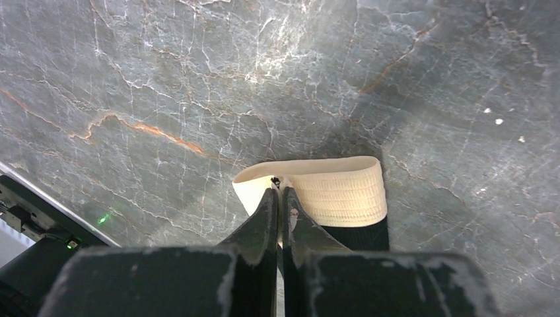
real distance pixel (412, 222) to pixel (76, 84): 0.236m
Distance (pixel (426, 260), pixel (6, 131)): 0.336m
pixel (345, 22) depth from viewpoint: 0.126m
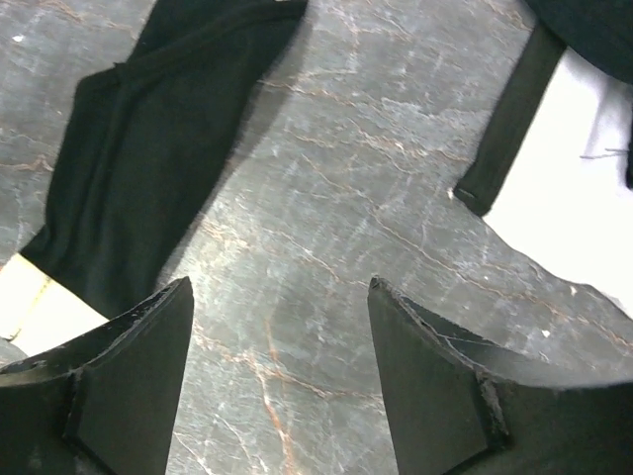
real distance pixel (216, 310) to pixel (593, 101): 0.212m
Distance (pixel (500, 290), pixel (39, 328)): 0.225m
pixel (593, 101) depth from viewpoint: 0.215m
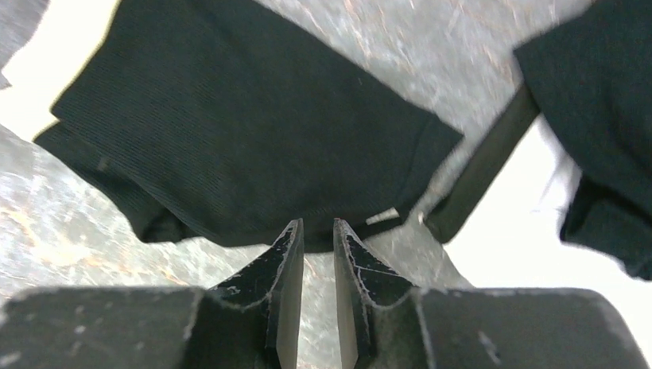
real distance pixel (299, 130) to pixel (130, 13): 0.119m
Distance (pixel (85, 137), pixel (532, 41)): 0.258m
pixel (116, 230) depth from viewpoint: 0.207m
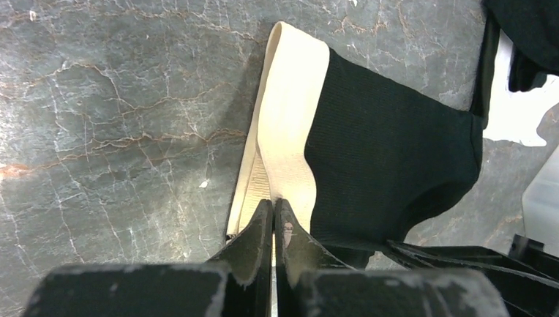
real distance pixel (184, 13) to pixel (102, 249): 0.126m
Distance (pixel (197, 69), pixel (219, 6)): 0.034m
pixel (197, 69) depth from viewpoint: 0.165m
